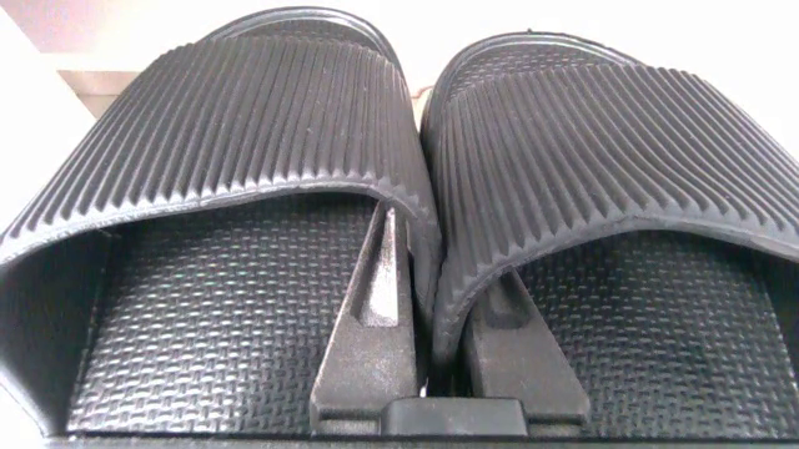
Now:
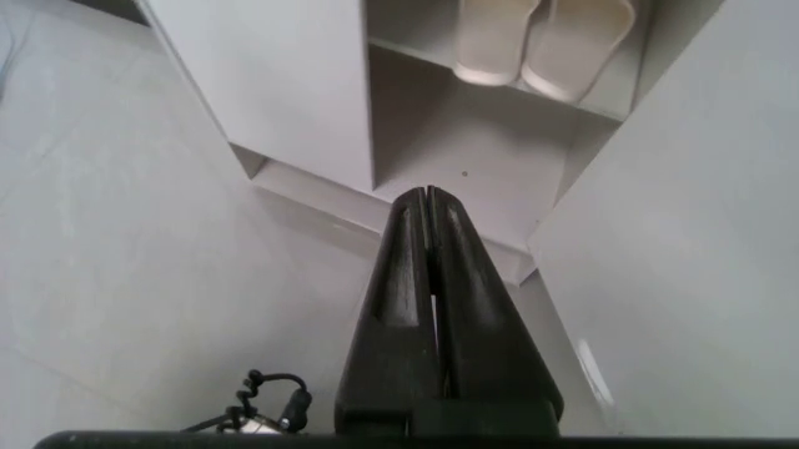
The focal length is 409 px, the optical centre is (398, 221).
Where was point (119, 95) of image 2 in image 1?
out of view
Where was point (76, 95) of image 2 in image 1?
out of view
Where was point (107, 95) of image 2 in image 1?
out of view
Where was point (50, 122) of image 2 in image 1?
out of view
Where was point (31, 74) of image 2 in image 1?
out of view
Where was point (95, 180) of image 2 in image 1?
out of view
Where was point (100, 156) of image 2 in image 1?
out of view
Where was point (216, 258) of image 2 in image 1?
out of view
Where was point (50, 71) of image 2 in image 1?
out of view
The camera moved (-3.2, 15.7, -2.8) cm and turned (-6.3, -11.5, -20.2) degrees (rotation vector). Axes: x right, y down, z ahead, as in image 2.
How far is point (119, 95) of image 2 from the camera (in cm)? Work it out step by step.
In image 1: out of view, so can't triangulate
Depth by eye: about 99.5 cm
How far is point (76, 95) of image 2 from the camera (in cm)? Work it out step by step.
In image 1: out of view, so can't triangulate
Depth by eye: about 99.6 cm
